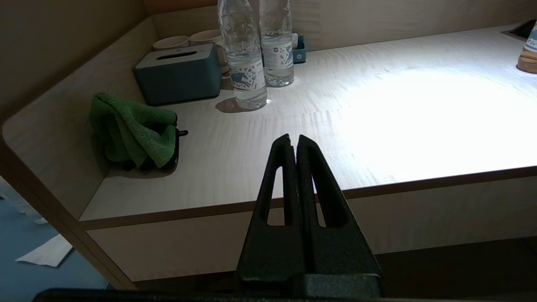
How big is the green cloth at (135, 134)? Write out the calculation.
True size ≈ 12.8 cm
Edge pixels: (90, 122), (175, 145)
Size in pixels = sqrt((175 - 90)^2 + (145 - 122)^2) = 88 px
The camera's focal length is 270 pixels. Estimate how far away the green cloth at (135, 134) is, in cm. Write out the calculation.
Distance from the camera = focal length * true size / size in pixels = 270 * 12.8 / 88 = 39.3 cm
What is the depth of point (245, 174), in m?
0.400
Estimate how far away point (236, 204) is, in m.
0.359
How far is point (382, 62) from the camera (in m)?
0.653
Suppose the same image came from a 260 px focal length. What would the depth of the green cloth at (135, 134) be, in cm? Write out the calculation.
Distance from the camera = focal length * true size / size in pixels = 260 * 12.8 / 88 = 37.8 cm
